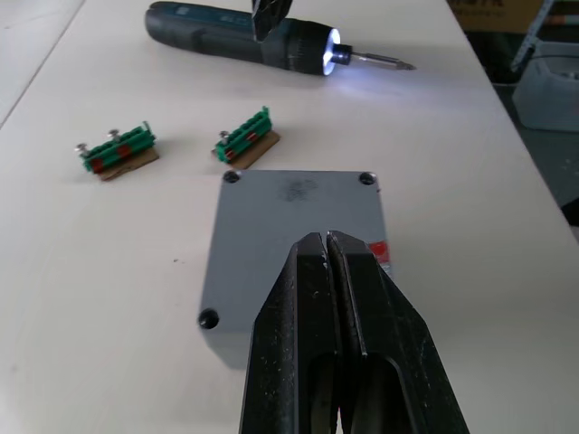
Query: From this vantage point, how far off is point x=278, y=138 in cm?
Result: Roughly 25.7 centimetres
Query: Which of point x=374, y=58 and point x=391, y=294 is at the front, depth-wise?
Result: Point x=391, y=294
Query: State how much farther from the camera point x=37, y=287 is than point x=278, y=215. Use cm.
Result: Roughly 4.1 centimetres
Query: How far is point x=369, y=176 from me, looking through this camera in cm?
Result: Roughly 16.6 centimetres
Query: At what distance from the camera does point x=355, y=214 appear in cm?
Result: Roughly 15.4 centimetres
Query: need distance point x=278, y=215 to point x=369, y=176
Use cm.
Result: Roughly 4.7 centimetres
